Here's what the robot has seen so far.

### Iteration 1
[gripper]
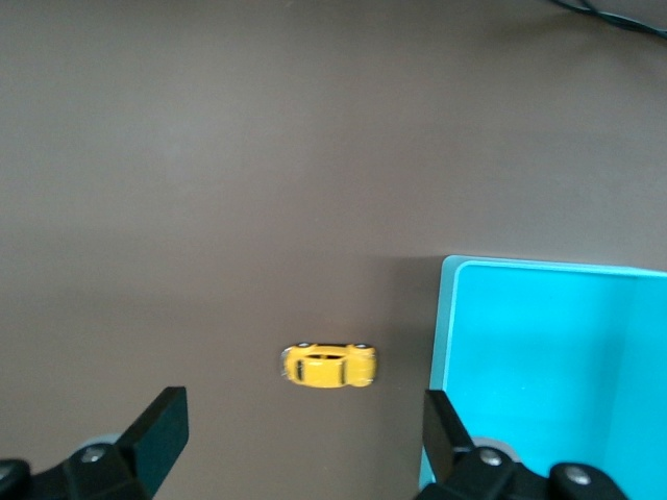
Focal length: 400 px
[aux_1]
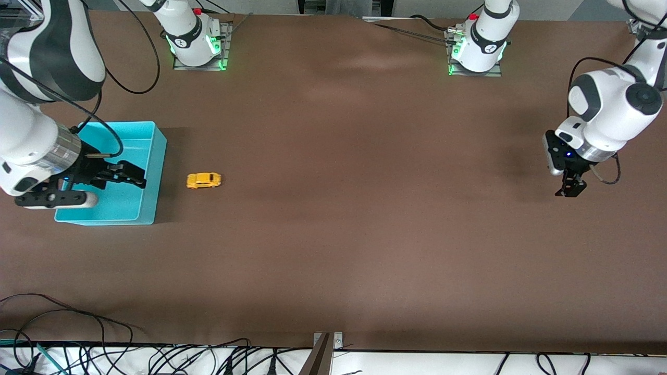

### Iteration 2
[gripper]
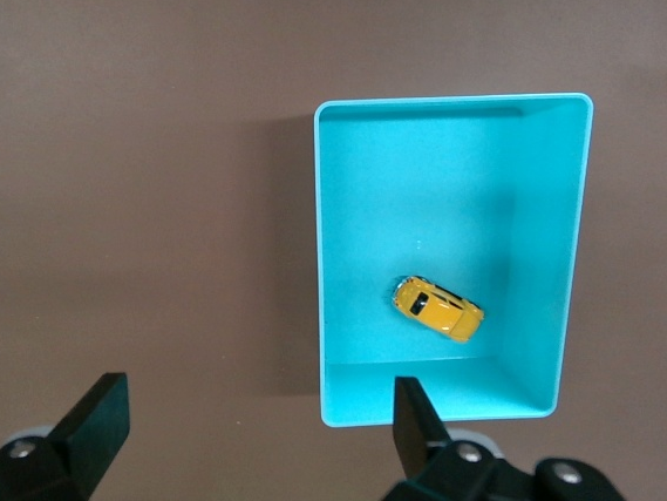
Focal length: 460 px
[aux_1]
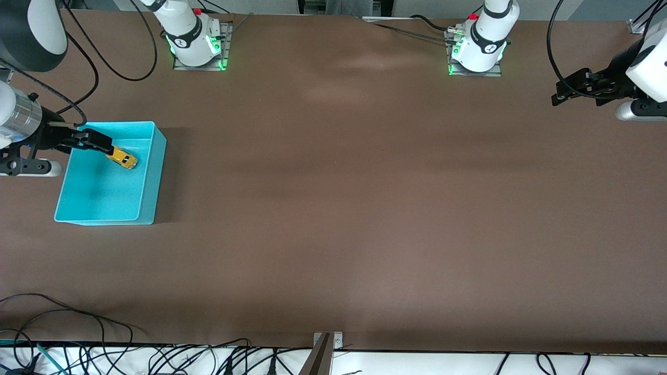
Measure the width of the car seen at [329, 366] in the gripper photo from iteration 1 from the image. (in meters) 0.05 m
